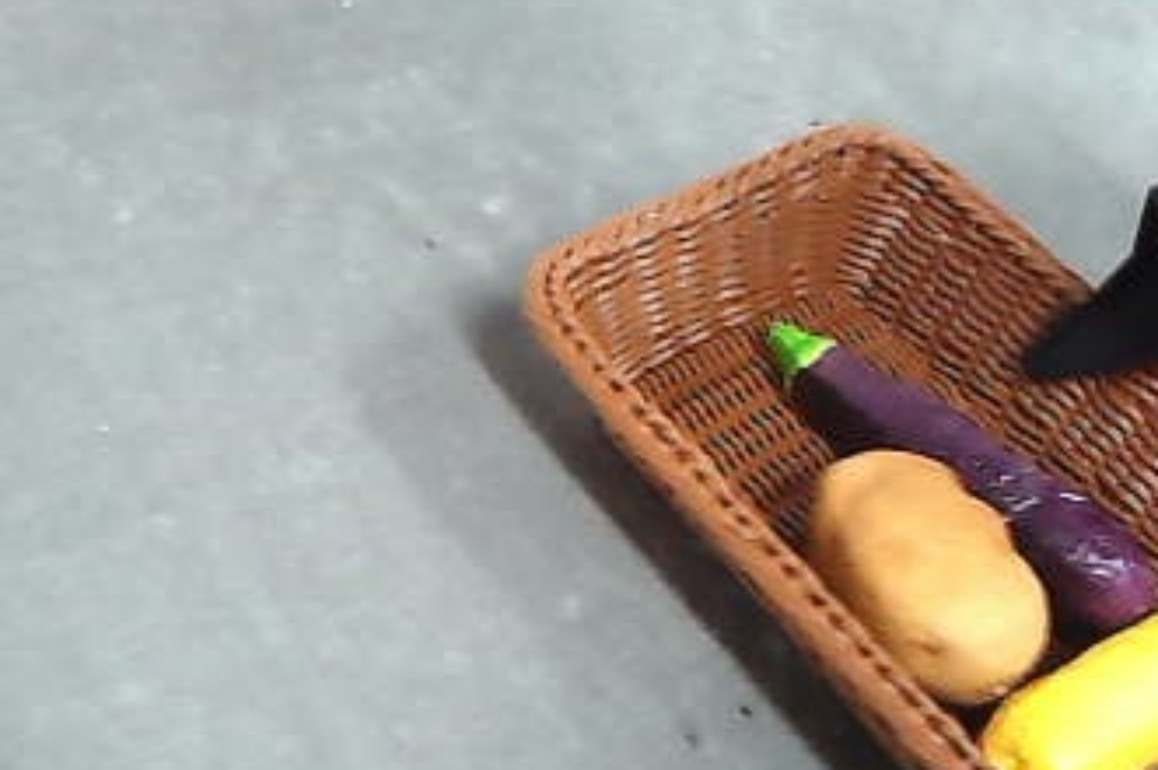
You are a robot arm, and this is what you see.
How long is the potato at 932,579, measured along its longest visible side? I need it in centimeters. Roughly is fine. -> 10 centimeters
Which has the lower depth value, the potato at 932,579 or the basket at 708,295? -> The potato
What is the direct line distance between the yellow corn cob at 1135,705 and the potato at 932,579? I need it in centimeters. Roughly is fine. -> 7 centimeters
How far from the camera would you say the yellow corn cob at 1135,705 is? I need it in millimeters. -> 495 millimeters
